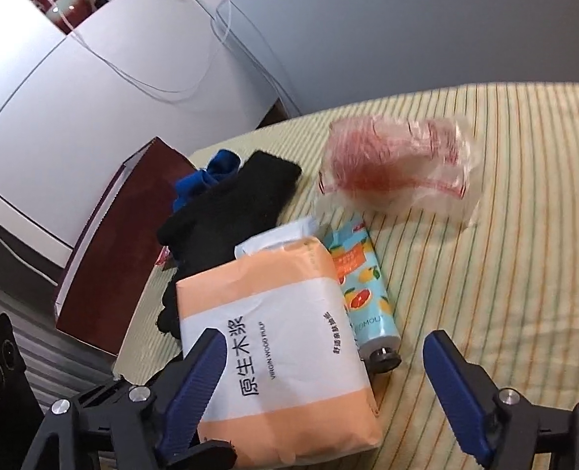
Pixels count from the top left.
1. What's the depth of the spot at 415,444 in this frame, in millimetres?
That's 116 millimetres.
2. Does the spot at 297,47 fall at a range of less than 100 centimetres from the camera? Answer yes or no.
Yes
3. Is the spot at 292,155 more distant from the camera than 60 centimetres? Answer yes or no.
No
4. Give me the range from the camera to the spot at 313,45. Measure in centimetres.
Somewhere near 60.9 centimetres.
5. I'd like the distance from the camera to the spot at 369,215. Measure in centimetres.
The camera is 21.8 centimetres from the spot at 369,215.
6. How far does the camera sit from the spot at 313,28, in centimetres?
Roughly 56.6 centimetres from the viewpoint.
